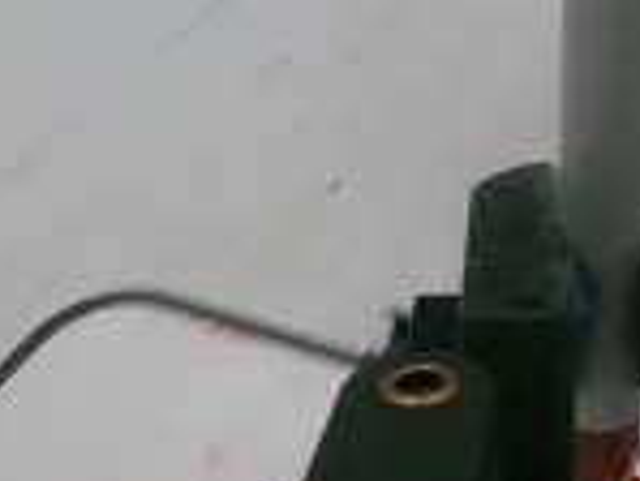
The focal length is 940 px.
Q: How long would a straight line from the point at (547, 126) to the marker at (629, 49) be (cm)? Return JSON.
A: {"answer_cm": 16.8}
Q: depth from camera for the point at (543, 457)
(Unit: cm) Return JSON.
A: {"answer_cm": 7.8}
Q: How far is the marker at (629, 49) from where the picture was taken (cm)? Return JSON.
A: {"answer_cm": 7.5}
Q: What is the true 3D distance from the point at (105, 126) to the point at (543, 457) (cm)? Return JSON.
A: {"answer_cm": 20.4}
